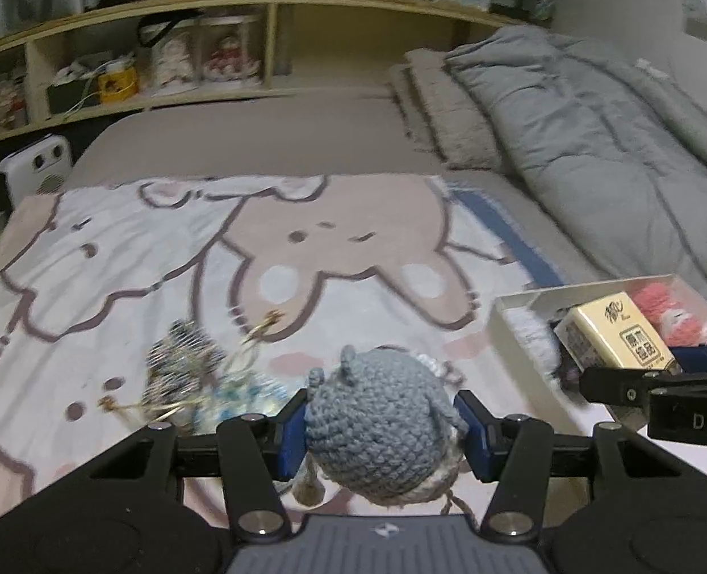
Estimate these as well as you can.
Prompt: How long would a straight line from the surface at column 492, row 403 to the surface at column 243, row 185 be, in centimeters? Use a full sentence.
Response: The straight-line distance between the surface at column 492, row 403 and the surface at column 243, row 185 is 47.4 centimeters.

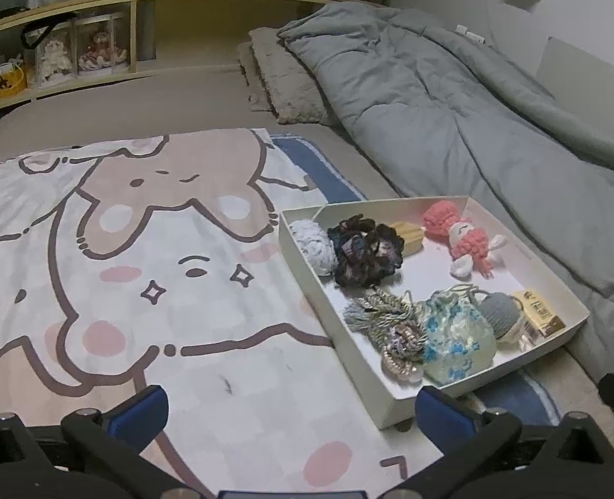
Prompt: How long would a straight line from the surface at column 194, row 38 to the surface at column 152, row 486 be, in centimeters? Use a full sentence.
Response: The straight-line distance between the surface at column 194, row 38 and the surface at column 152, row 486 is 148.1 centimeters.

